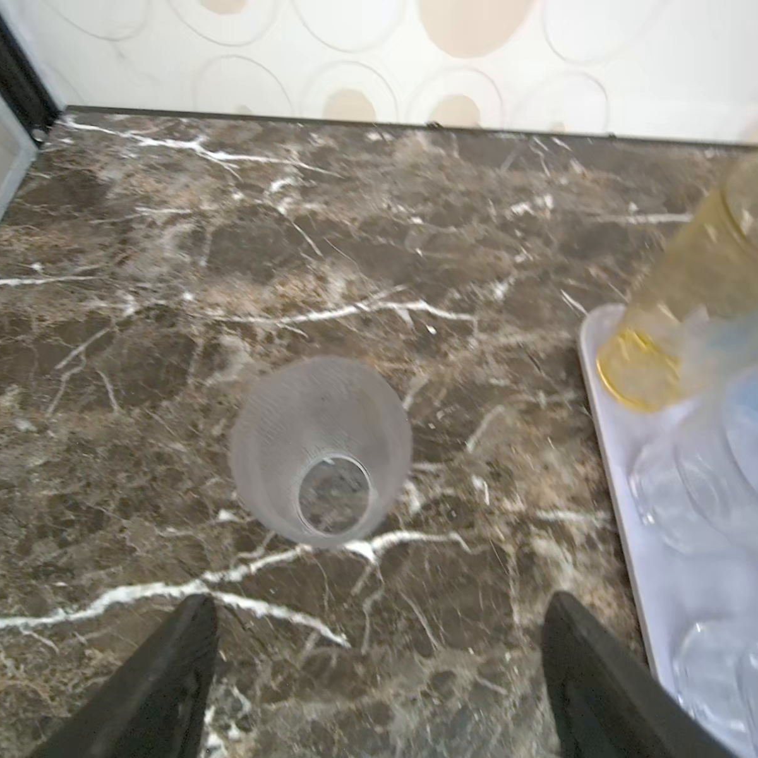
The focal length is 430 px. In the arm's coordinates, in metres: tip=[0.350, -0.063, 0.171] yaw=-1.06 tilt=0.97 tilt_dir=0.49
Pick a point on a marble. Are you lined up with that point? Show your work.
Marble: pixel (169, 295)
Where the gripper would land if lowered vertically: (361, 629)
Error right in the image ≈ -0.152 m
Error up in the image ≈ 0.212 m
Image right, in the arm's axes = (cos(yaw), sin(yaw)) = (cos(-1.06), sin(-1.06)) = (0.489, -0.872)
Image up, in the arm's axes = (-sin(yaw), cos(yaw)) = (0.872, 0.489)
Move = error right · image right + error up · image up = -0.152 · (0.489, -0.872) + 0.212 · (0.872, 0.489) = (0.111, 0.236) m
New position = tip + move = (0.350, -0.063) + (0.111, 0.236) = (0.461, 0.173) m
Distance to move = √(0.111² + 0.236²) = 0.261 m
Lined up (within 0.02 m)? 0.261 ≥ 0.02, so no
